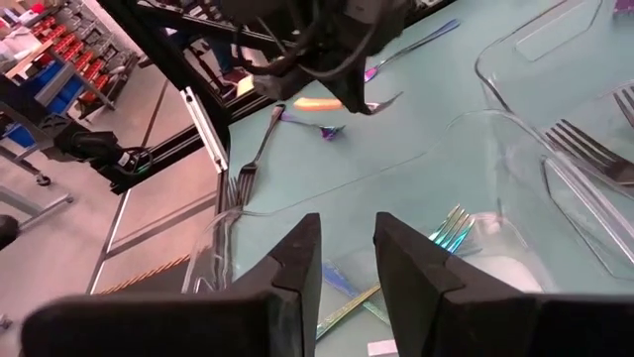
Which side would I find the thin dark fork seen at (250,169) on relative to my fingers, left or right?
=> Left.
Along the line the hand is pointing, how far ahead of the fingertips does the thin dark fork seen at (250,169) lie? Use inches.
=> Roughly 13.6 in.
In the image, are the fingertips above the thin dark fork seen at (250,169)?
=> No.
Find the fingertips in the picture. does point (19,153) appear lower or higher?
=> Higher.
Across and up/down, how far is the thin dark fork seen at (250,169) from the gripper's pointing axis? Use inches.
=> Left: 4.2 in and down: 3.9 in.
